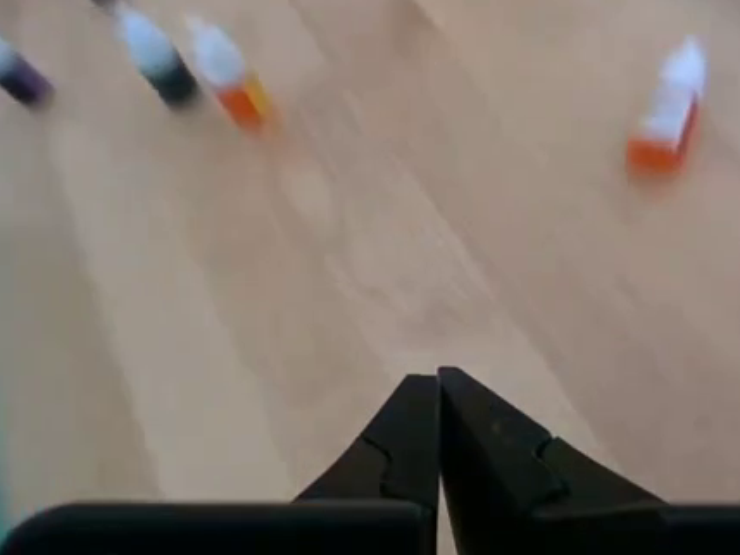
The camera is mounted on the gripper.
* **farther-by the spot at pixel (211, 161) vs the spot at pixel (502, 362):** 7.0 cm
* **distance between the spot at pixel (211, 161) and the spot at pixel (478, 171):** 12.0 cm
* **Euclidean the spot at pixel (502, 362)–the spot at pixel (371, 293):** 5.4 cm
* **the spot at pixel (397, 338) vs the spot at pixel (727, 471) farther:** the spot at pixel (397, 338)
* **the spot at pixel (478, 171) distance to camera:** 21.6 cm
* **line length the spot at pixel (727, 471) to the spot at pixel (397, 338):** 10.8 cm
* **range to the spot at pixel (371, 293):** 20.8 cm
